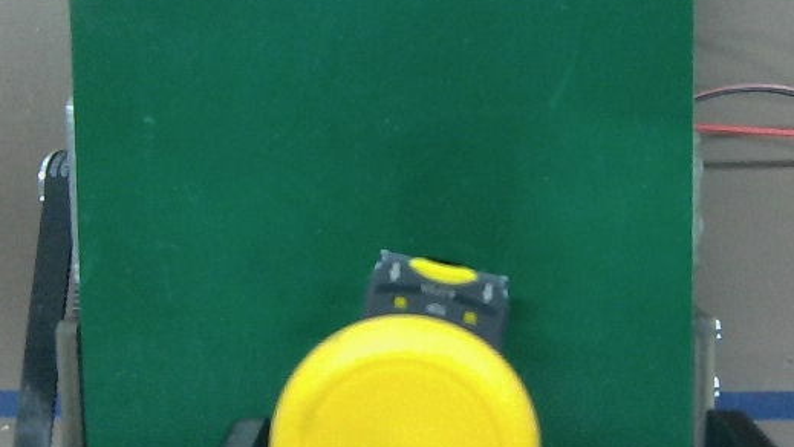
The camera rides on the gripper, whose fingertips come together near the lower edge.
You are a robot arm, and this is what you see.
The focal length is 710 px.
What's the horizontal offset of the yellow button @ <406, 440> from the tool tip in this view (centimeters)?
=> From here, 1.6 cm to the left.
